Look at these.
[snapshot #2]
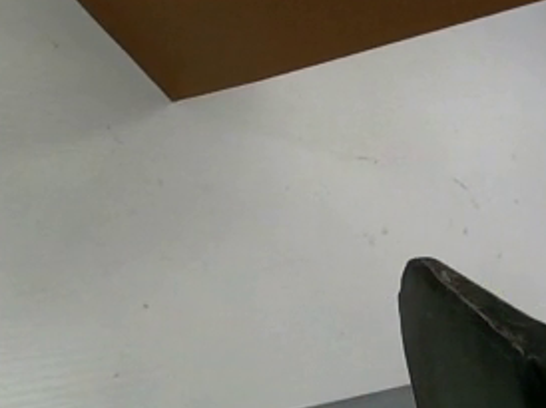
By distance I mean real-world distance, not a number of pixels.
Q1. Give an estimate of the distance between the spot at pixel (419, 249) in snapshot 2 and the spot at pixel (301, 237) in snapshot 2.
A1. ~12.1 cm

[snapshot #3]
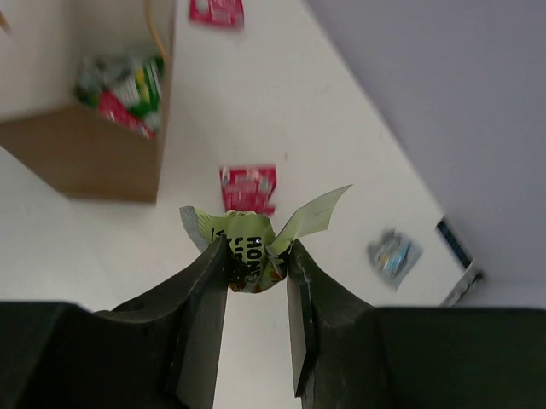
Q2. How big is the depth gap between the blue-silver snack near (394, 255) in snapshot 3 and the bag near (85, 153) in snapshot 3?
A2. ~31.8 cm

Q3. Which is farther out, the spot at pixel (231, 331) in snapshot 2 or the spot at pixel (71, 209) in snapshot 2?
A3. the spot at pixel (231, 331) in snapshot 2

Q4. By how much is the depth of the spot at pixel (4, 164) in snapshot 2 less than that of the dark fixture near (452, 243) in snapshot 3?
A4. 30.2 cm

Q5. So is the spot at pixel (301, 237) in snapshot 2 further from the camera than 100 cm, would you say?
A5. no

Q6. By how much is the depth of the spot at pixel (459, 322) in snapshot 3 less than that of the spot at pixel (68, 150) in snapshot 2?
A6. 34.5 cm

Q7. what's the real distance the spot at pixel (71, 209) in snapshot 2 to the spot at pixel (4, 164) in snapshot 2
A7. ~4.0 cm

